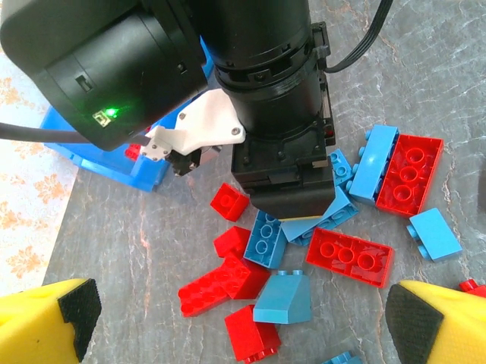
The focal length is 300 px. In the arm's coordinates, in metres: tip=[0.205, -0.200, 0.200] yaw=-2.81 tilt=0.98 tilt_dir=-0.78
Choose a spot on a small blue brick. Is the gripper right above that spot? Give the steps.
Small blue brick: at (429, 229)
Spot straight below the gripper: (375, 298)
Offset right in the image: about 0.049 m
Offset up in the image: about 0.044 m
Image right, in the arm's axes = (cos(yaw), sin(yaw)) = (cos(-2.81), sin(-2.81)) = (-0.946, -0.326)
Image up, in the arm's axes = (-sin(yaw), cos(yaw)) = (0.326, -0.946)
Move = offset right * image right + offset up * image up = 0.049 * (-0.946, -0.326) + 0.044 * (0.326, -0.946) = (-0.032, -0.058) m
Goal = tip + move = (0.205, -0.200) + (-0.032, -0.058) = (0.173, -0.258) m
Distance to move = sqrt((-0.032)^2 + (-0.058)^2) = 0.066 m
Lined up (within 0.02 m)? 0.066 >= 0.02, so no
